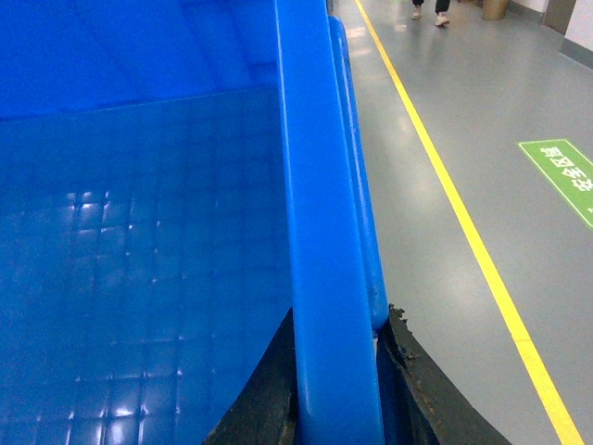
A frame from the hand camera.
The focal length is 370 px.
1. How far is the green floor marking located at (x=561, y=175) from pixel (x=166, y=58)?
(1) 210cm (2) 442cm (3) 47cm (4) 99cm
(1)
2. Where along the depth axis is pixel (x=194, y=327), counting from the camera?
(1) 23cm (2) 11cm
(1)
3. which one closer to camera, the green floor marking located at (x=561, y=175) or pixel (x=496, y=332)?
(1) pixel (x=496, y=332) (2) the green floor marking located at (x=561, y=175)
(1)
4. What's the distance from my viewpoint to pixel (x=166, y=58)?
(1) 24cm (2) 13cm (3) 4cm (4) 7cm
(1)
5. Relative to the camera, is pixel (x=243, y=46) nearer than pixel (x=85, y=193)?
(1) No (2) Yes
(2)
